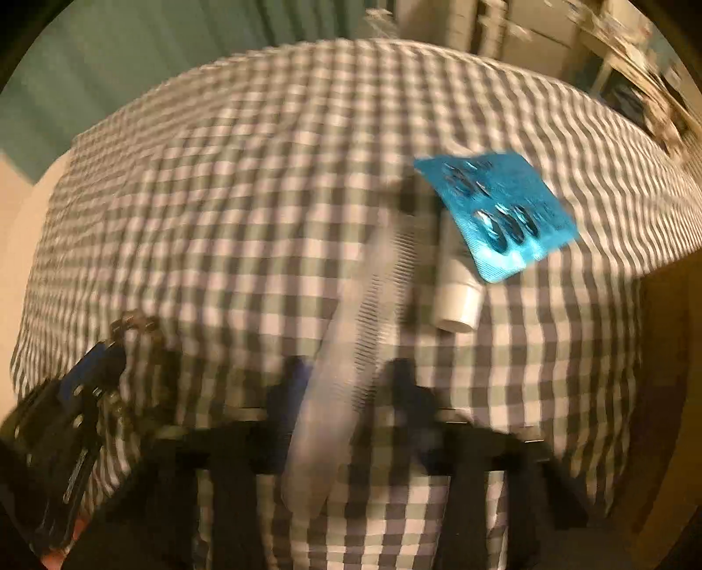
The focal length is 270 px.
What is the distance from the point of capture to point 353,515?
0.10 meters

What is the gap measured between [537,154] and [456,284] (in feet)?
0.44

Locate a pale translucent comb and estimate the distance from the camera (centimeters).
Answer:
(351, 351), 11.8 centimeters

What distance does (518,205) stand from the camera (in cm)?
11.2

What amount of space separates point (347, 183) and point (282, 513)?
0.18 meters

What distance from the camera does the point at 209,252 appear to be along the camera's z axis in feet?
0.46

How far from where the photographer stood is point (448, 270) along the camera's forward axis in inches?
4.27

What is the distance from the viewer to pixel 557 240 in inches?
4.34

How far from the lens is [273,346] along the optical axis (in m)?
0.12

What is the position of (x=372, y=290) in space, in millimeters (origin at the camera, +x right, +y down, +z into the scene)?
(10, -2, 125)

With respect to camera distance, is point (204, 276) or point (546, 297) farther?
point (204, 276)

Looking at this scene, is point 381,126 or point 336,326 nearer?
point 336,326

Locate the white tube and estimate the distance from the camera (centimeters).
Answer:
(456,293), 10.4 centimeters

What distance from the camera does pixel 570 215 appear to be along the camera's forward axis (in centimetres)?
12.5

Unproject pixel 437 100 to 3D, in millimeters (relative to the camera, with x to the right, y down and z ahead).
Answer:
(64, -144, 156)

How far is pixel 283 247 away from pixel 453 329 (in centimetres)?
9.1

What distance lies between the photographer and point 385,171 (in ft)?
0.46

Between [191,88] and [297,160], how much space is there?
186 mm

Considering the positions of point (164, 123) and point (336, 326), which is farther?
point (164, 123)
